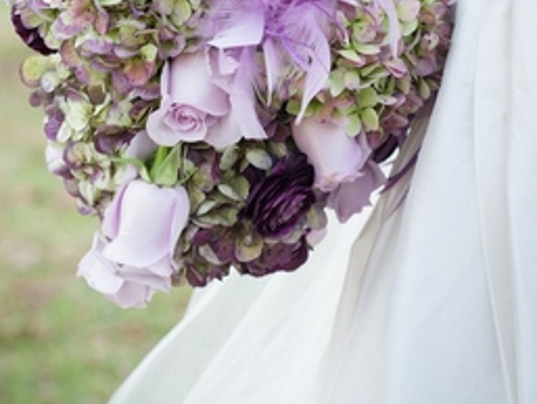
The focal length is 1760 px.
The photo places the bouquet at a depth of 93.8 cm.
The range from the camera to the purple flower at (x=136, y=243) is 93.9 cm.
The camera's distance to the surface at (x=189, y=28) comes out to 93.6 cm.
